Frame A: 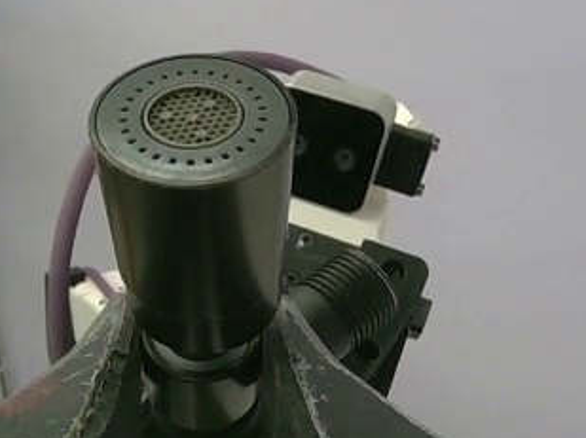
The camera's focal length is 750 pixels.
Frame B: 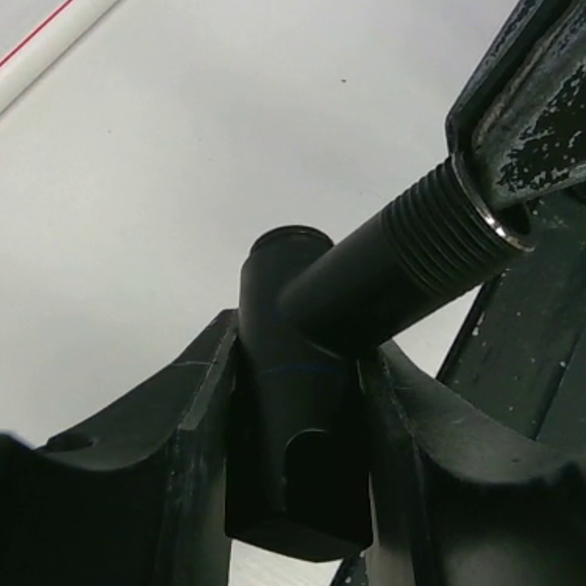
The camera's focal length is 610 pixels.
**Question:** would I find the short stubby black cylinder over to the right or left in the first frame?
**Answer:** left

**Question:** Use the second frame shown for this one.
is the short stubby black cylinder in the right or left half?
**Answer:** right

